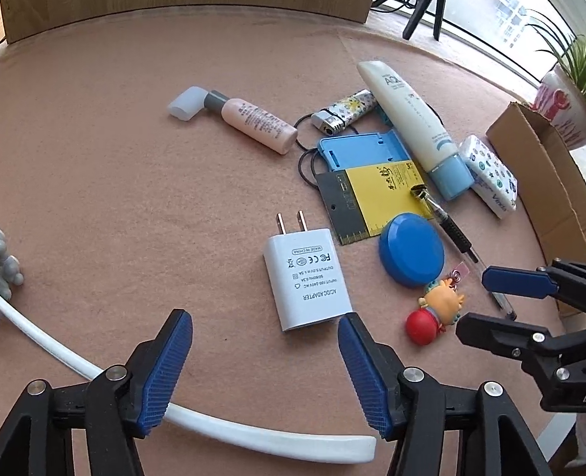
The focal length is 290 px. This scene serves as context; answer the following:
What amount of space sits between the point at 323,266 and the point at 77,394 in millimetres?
121

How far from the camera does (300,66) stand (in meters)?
0.25

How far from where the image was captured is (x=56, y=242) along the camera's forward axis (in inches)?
5.21

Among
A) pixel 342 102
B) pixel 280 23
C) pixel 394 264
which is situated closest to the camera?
pixel 394 264

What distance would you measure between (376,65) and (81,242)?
0.27 metres

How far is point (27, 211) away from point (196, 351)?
14.5cm

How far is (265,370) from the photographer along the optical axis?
139 mm

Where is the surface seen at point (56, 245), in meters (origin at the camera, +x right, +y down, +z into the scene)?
(-0.139, 0.004, 0.132)

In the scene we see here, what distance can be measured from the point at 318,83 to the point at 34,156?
249 mm

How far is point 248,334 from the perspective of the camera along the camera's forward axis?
0.14m

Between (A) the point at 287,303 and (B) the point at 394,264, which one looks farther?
(B) the point at 394,264

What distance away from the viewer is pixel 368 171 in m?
0.20

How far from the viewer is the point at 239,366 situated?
136 millimetres

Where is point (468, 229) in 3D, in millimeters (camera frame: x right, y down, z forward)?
(151, -7, 219)

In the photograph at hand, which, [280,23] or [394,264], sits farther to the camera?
[280,23]

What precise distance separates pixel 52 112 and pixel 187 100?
123 mm

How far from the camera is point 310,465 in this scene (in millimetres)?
122

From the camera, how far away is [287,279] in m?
0.14

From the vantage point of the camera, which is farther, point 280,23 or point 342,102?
point 280,23

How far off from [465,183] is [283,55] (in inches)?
8.16

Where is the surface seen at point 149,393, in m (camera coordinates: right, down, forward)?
(-0.038, 0.043, 0.065)

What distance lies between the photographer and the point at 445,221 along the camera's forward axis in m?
0.20

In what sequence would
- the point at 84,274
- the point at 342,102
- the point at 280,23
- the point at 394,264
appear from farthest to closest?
the point at 280,23, the point at 342,102, the point at 394,264, the point at 84,274
